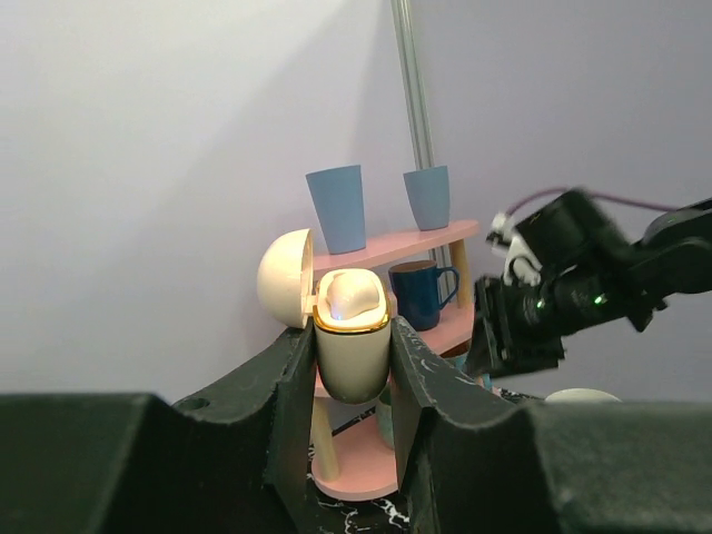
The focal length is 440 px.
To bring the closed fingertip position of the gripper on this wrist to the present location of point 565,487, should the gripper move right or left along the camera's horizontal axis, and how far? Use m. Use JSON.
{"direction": "right", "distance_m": 0.017}

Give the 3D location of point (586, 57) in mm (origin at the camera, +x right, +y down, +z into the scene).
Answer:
(379, -354, 709)

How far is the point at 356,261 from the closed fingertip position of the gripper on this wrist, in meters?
0.434

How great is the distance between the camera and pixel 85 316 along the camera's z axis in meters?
0.574

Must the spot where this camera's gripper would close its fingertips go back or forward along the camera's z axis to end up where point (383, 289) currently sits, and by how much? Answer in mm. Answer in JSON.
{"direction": "back", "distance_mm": 19}

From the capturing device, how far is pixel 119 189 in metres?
0.597

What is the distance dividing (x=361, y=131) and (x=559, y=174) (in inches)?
15.29

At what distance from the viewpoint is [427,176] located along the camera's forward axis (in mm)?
736

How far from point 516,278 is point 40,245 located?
0.577 m

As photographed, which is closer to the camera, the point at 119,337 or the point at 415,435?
the point at 415,435

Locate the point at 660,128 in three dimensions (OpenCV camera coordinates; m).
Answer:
(0.463, -0.218, 0.656)

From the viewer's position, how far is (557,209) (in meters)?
0.375

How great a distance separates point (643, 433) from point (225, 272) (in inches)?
28.00

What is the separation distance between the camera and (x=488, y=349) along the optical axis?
462 mm

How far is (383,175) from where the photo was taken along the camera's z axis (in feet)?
3.053

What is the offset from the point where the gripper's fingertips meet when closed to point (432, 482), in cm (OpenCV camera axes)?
(1.3, 1.1, -8.7)

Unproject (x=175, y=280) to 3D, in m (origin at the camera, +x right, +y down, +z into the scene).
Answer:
(-0.275, 0.015, 0.652)

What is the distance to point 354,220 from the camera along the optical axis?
671mm

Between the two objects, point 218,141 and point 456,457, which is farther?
point 218,141

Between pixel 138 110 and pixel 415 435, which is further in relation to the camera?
pixel 138 110

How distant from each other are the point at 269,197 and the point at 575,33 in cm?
58.2

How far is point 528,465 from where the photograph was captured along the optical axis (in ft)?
0.117

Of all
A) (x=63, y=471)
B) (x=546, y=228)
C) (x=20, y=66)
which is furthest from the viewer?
(x=20, y=66)

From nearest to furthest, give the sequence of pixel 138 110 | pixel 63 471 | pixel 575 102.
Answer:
pixel 63 471
pixel 138 110
pixel 575 102

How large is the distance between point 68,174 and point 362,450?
1.954 ft

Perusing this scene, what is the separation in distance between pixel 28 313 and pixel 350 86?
66.5 centimetres

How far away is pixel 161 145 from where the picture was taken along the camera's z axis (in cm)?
63.2
